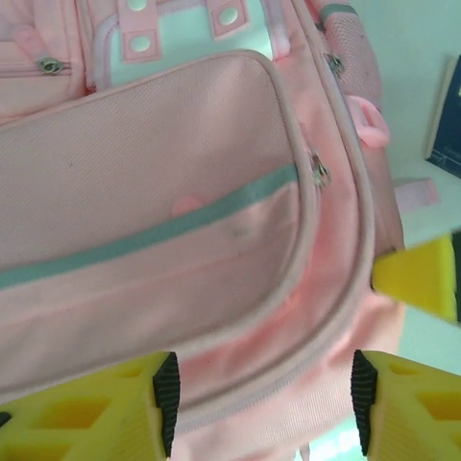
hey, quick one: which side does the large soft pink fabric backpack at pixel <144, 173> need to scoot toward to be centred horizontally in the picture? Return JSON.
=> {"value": "right"}
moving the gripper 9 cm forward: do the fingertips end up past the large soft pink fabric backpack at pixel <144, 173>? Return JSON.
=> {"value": false}
